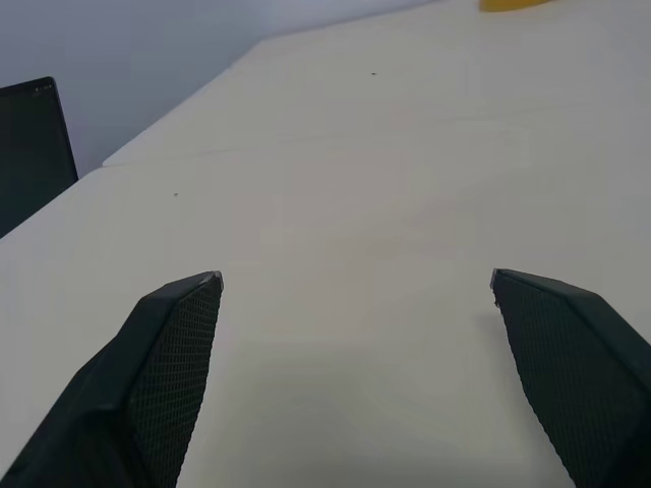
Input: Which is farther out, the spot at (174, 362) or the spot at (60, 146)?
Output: spot at (60, 146)
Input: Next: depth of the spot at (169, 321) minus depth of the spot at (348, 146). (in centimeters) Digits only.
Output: -17.1
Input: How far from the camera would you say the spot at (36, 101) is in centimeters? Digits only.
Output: 52.9
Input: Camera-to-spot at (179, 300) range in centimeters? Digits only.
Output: 7.7
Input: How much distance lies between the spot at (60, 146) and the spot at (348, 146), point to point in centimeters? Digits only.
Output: 50.9
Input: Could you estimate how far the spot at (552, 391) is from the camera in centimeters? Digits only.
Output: 7.7
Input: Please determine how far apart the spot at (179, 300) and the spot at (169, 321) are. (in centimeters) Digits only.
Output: 0.7
